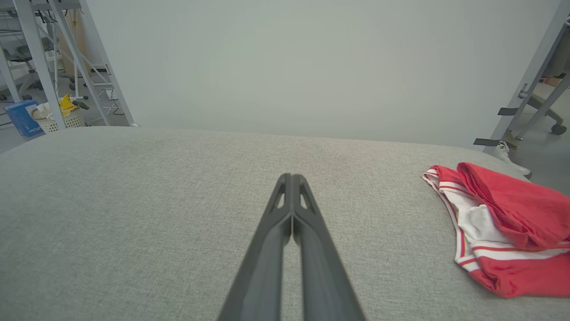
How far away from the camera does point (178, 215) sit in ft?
0.903

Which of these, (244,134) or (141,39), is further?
(141,39)

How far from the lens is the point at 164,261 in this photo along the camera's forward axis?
22.6cm

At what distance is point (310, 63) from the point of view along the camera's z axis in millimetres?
581

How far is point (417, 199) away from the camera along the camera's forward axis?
0.980 ft

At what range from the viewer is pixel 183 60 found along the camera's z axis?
2.140 ft

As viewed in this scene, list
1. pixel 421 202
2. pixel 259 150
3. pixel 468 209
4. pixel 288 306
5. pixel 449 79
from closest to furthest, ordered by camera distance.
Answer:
pixel 288 306, pixel 468 209, pixel 421 202, pixel 259 150, pixel 449 79

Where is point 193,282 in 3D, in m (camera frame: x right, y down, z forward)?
(-0.087, 0.119, 0.209)

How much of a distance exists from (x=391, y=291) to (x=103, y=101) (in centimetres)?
245.7

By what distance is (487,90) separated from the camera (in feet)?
1.730

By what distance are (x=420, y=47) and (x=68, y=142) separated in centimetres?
82.6

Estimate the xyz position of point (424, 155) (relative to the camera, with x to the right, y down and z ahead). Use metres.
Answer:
(0.262, -0.008, 0.404)

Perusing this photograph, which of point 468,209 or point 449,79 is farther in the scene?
point 449,79

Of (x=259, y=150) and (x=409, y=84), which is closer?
(x=259, y=150)

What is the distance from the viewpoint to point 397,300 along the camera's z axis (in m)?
0.194

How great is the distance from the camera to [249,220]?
0.873 ft

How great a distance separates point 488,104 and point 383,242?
0.570m

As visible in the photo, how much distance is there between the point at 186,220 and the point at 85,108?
1802 millimetres

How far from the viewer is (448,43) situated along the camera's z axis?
1.612 feet

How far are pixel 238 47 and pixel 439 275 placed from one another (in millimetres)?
636

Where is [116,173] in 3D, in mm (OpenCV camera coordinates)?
(-270, 22, 348)

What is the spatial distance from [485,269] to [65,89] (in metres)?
3.359

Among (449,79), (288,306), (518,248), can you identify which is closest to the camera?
(288,306)
